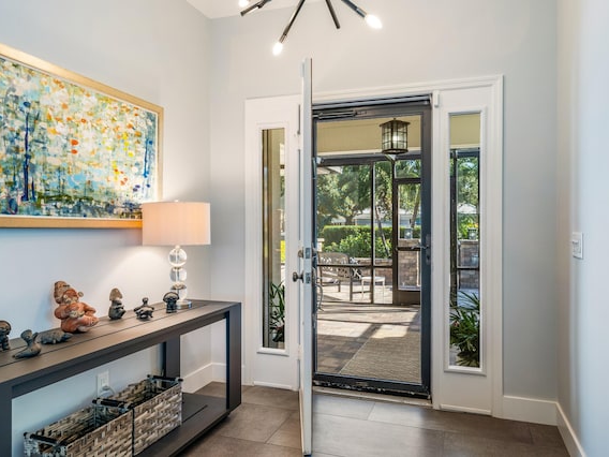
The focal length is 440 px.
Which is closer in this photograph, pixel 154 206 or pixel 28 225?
pixel 28 225

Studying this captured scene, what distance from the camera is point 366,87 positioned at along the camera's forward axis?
10.1 ft

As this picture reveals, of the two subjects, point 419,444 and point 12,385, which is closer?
point 12,385

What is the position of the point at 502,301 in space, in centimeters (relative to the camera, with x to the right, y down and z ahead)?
(126, 47, 278)

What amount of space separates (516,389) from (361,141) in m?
2.55

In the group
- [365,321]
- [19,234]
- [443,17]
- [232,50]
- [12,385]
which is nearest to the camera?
[12,385]

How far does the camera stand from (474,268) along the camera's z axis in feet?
9.61

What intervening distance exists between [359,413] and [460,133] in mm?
1972

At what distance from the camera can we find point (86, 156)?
2.28 metres

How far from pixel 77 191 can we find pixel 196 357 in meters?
1.58

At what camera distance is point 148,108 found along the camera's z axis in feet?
9.01

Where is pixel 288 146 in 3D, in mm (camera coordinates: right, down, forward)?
(-118, -625, 3331)

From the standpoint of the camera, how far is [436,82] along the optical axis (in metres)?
2.91

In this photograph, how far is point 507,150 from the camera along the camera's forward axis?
109 inches

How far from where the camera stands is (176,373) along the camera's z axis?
2.94 metres

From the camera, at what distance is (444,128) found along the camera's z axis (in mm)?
2915

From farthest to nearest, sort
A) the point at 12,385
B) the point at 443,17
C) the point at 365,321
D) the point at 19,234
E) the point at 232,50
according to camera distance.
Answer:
the point at 365,321 > the point at 232,50 > the point at 443,17 > the point at 19,234 > the point at 12,385

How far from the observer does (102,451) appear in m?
1.90

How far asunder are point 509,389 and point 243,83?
2866 millimetres

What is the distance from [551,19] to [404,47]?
89cm

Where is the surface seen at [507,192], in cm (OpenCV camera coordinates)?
(129, -23, 277)

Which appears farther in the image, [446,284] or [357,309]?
[357,309]

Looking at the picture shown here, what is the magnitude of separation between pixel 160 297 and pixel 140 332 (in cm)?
82
